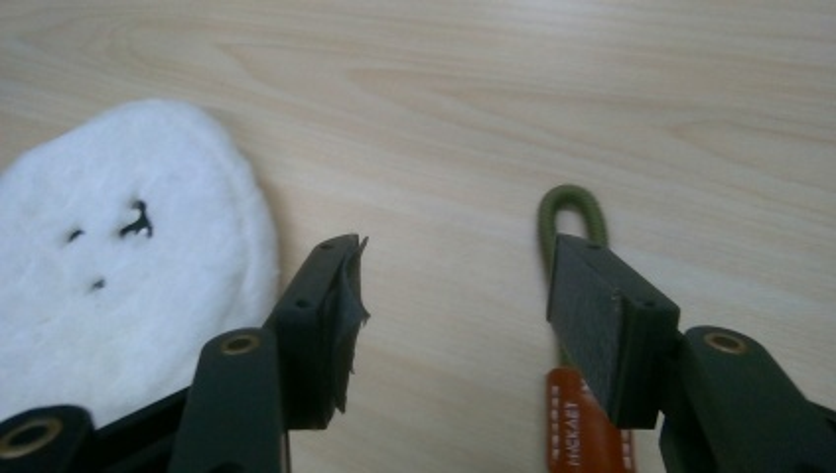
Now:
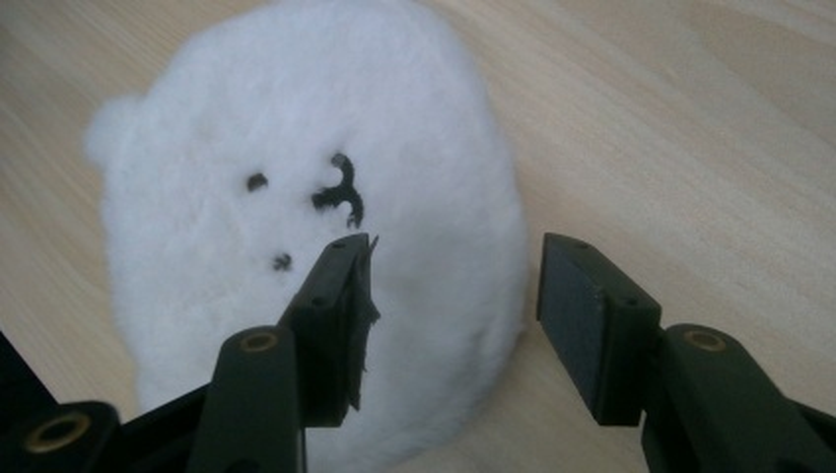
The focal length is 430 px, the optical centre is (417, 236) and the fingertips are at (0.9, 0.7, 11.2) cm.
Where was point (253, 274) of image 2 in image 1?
[74, 299]
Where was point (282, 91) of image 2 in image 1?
[91, 170]
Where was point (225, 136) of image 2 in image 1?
[48, 209]
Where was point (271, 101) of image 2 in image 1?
[82, 178]
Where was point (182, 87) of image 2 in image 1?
[12, 185]
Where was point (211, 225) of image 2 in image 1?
[37, 272]
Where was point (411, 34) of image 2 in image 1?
[170, 115]
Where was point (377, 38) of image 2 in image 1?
[149, 123]
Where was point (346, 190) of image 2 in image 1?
[142, 221]
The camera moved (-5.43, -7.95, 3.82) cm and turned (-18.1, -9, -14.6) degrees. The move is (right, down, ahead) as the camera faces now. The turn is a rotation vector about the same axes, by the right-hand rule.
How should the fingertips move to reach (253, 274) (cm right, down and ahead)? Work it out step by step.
Same point in image 1: (74, 299)
Lens distortion: small
Without the rotation = (74, 299) rotated by (18.1, 9, 14.6) degrees = (176, 89)
Disparity in y = 89 - 274 = -185 px
Pixels from centre = 89 - 236 = -147 px
Depth = (focal length × move down - pixels from centre × move ahead) / disparity = (430 × (-7.95) - (-147) × 3.82) / (-185) = (-3418.5 - (-561.54)) / (-185) = -2856.96 / (-185) = 15.4 cm
Right of the camera = (x - centre x) × depth / focal length = (253 - 417) × 15.4 / 430 = -5.9 cm
Down from the camera = (y - centre y) × depth / focal length = (274 - 236) × 15.4 / 430 = 1.4 cm
From the fingertips = (right, down, depth) - fingertips = (-5.9, 1.4, 15.4) - (0.9, 0.7, 11.2) = (-6.8, 0.7, 4.2) cm
Between the fingers? no
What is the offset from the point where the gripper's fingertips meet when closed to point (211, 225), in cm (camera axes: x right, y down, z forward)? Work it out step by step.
Same point in image 1: (37, 272)
Lens distortion: small
Without the rotation = (37, 272) rotated by (18.1, 9, 14.6) degrees = (146, 55)
Disparity in y = 55 - 225 = -170 px
Pixels from centre = 55 - 236 = -181 px
Depth = (focal length × move down - pixels from centre × move ahead) / disparity = (430 × (-7.95) - (-181) × 3.82) / (-170) = (-3418.5 - (-691.42)) / (-170) = -2727.08 / (-170) = 16.0 cm
Right of the camera = (x - centre x) × depth / focal length = (211 - 417) × 16.0 / 430 = -7.7 cm
Down from the camera = (y - centre y) × depth / focal length = (225 - 236) × 16.0 / 430 = -0.4 cm
From the fingertips = (right, down, depth) - fingertips = (-7.7, -0.4, 16.0) - (0.9, 0.7, 11.2) = (-8.6, -1.1, 4.8) cm
Between the fingers? no
